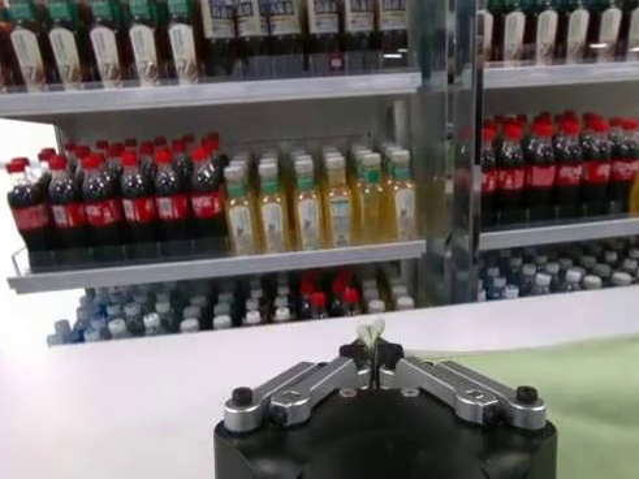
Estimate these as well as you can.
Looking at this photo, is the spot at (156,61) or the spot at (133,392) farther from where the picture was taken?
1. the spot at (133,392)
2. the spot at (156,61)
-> 2
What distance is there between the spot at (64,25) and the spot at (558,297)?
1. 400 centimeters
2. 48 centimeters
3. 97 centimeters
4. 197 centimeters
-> 3
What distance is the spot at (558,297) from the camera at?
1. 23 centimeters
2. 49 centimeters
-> 2
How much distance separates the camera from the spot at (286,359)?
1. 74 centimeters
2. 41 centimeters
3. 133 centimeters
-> 2
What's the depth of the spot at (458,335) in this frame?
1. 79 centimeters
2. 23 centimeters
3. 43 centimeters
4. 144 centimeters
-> 3
